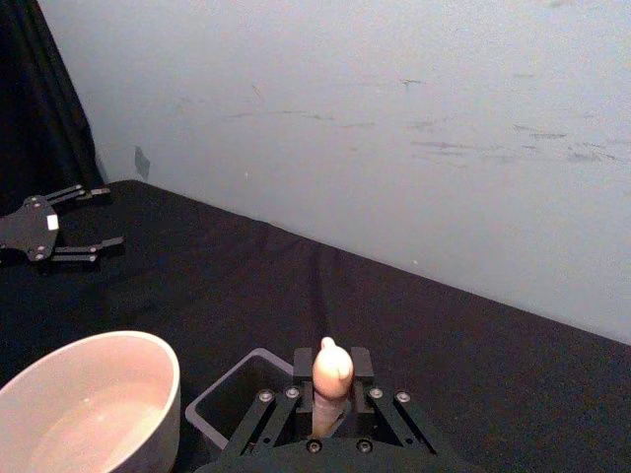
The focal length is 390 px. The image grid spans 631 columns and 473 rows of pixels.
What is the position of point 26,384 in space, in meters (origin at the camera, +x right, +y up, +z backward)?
(-0.209, -0.108, -0.280)

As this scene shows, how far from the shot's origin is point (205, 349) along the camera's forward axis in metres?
0.385

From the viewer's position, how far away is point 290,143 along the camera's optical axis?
51.4 centimetres

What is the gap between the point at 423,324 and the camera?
1.275 feet

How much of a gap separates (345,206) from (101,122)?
648mm

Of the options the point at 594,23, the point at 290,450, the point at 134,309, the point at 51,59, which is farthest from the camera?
the point at 51,59

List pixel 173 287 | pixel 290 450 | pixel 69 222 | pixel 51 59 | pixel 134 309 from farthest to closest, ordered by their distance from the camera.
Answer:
pixel 51 59 > pixel 69 222 > pixel 173 287 > pixel 134 309 > pixel 290 450

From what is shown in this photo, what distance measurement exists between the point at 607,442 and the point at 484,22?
33.2 centimetres

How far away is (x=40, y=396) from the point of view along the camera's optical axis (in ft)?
0.944

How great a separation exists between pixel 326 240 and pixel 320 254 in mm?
41

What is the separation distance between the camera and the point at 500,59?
31.9 cm

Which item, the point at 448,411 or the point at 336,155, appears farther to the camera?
the point at 336,155

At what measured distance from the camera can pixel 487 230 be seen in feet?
1.291

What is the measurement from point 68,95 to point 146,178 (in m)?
0.264

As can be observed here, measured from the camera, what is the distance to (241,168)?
60.4 cm

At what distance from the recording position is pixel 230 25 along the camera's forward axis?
489 mm

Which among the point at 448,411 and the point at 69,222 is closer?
the point at 448,411

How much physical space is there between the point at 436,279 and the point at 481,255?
6.8 cm

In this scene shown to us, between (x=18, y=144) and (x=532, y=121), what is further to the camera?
(x=18, y=144)

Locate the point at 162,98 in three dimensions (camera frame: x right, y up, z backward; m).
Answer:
(-0.257, 0.236, -0.656)

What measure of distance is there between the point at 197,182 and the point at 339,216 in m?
0.315

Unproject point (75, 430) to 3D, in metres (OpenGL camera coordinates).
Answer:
(-0.185, -0.151, -0.299)

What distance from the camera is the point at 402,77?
0.378 meters
